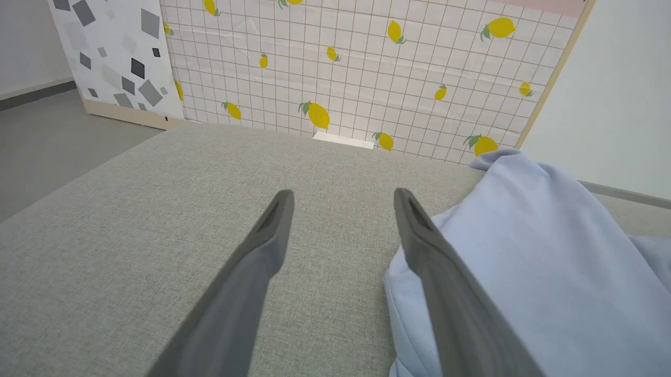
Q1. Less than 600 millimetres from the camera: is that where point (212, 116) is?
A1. No.

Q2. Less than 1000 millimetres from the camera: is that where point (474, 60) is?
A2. Yes.

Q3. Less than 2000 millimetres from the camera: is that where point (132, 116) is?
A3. Yes.

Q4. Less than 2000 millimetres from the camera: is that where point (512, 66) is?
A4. Yes.

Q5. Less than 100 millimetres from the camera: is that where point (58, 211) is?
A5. No.

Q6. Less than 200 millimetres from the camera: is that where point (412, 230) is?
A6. Yes.

